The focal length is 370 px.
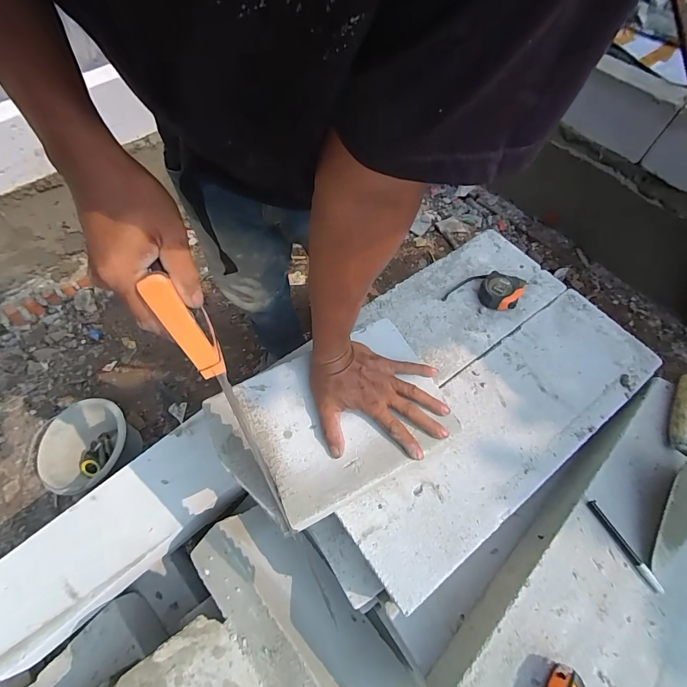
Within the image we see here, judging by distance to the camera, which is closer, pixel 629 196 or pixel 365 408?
pixel 365 408

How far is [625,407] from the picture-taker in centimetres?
59.8

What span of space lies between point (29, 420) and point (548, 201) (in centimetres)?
209.0

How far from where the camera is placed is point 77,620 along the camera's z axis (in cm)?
74.2

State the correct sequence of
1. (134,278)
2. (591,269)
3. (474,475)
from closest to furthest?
(134,278) < (474,475) < (591,269)

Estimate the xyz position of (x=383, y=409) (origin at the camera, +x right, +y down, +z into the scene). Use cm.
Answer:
(5.1, 8.3, 46.4)

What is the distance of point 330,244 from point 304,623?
27.02 inches

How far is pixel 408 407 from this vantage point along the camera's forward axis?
0.467m

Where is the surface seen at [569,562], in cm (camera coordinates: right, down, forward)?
(30.2, 29.2, 49.0)

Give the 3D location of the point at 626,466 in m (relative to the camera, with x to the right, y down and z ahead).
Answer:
(0.428, 0.185, 0.555)

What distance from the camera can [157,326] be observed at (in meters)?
0.301

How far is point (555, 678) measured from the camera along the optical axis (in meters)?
0.418

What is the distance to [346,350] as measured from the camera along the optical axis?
19.07 inches

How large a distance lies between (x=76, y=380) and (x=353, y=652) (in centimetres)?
121.0

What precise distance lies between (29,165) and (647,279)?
7.042ft

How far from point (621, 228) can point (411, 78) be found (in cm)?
151.4

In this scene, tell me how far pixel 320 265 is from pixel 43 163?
4.632 feet

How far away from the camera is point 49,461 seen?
1023 millimetres

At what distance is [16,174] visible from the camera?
1.194 metres

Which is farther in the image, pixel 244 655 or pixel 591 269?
pixel 591 269

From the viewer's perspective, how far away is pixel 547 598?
18.62 inches

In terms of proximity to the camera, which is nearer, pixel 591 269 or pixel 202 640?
pixel 202 640

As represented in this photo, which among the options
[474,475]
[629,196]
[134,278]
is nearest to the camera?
[134,278]
